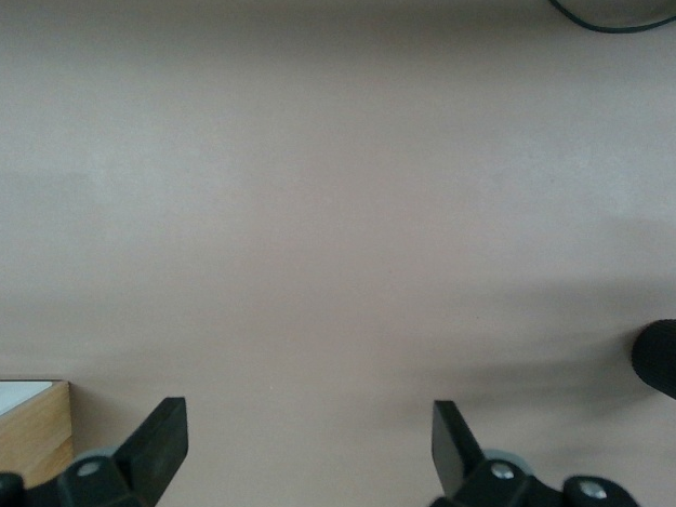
(1) Point x=2, y=157 is how far from the camera?
1. 28.6 centimeters 2. 15.6 centimeters 3. 52.4 centimeters
Solution: 3
(2) How far from the camera would you say point x=16, y=468 is?
1. 45.9 centimeters 2. 21.5 centimeters 3. 10.1 centimeters
Solution: 1
(3) How far is point x=142, y=447 from where the picture was taken?
1. 5.8 centimeters 2. 11.7 centimeters 3. 2.8 centimeters 4. 23.8 centimeters
Solution: 2
(4) Ranking point x=144, y=461 and point x=230, y=104 by distance from the camera, which comes out farther?
1. point x=144, y=461 2. point x=230, y=104
Solution: 2
